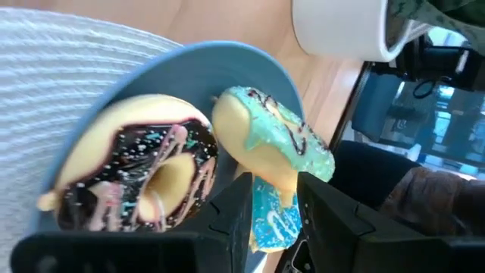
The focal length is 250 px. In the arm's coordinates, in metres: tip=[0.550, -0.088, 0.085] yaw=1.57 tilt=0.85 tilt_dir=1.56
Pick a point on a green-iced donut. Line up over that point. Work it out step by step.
Green-iced donut: pixel (276, 136)
Going straight down, the gripper lands at: (211, 158)
Gap right in the picture ≈ 0.021 m
Gap up in the picture ≈ 0.013 m
Picture right, in the arm's axes = (cos(yaw), sin(yaw)) = (cos(1.57), sin(1.57)) = (0.001, 1.000)
Picture up, in the arm's axes = (-sin(yaw), cos(yaw)) = (-1.000, 0.001)
Move = gap right · picture right + gap up · picture up = 0.021 · (0.001, 1.000) + 0.013 · (-1.000, 0.001) = (-0.013, 0.021) m
Goal = tip + move = (0.550, -0.088) + (-0.013, 0.021) = (0.537, -0.067) m
Distance to move = √((-0.013)² + 0.021²) = 0.025 m
Already lined up (within 0.02 m)? 0.025 ≥ 0.02, so no
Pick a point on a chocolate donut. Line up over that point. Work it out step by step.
Chocolate donut: pixel (145, 182)
Going straight down, the gripper lands at: (211, 158)
Gap right in the picture ≈ -0.039 m
Gap up in the picture ≈ 0.004 m
Picture right, in the arm's axes = (cos(yaw), sin(yaw)) = (cos(1.57), sin(1.57)) = (0.001, 1.000)
Picture up, in the arm's axes = (-sin(yaw), cos(yaw)) = (-1.000, 0.001)
Move = gap right · picture right + gap up · picture up = -0.039 · (0.001, 1.000) + 0.004 · (-1.000, 0.001) = (-0.004, -0.039) m
Goal = tip + move = (0.550, -0.088) + (-0.004, -0.039) = (0.546, -0.127) m
Distance to move = √((-0.004)² + (-0.039)²) = 0.039 m
Already lined up (within 0.02 m)? 0.039 ≥ 0.02, so no
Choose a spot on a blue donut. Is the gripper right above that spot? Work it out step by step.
Blue donut: pixel (269, 221)
Going straight down, the gripper lands at: (211, 158)
Gap right in the picture ≈ 0.031 m
Gap up in the picture ≈ -0.051 m
Picture right, in the arm's axes = (cos(yaw), sin(yaw)) = (cos(1.57), sin(1.57)) = (0.001, 1.000)
Picture up, in the arm's axes = (-sin(yaw), cos(yaw)) = (-1.000, 0.001)
Move = gap right · picture right + gap up · picture up = 0.031 · (0.001, 1.000) + (-0.051) · (-1.000, 0.001) = (0.051, 0.031) m
Goal = tip + move = (0.550, -0.088) + (0.051, 0.031) = (0.601, -0.057) m
Distance to move = √(0.051² + 0.031²) = 0.060 m
Lined up (within 0.02 m)? 0.060 ≥ 0.02, so no
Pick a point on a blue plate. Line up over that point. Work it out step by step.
Blue plate: pixel (228, 69)
Going straight down, the gripper lands at: (211, 158)
Gap right in the picture ≈ 0.025 m
Gap up in the picture ≈ 0.045 m
Picture right, in the arm's axes = (cos(yaw), sin(yaw)) = (cos(1.57), sin(1.57)) = (0.001, 1.000)
Picture up, in the arm's axes = (-sin(yaw), cos(yaw)) = (-1.000, 0.001)
Move = gap right · picture right + gap up · picture up = 0.025 · (0.001, 1.000) + 0.045 · (-1.000, 0.001) = (-0.045, 0.025) m
Goal = tip + move = (0.550, -0.088) + (-0.045, 0.025) = (0.505, -0.063) m
Distance to move = √((-0.045)² + 0.025²) = 0.051 m
Already lined up (within 0.02 m)? 0.051 ≥ 0.02, so no
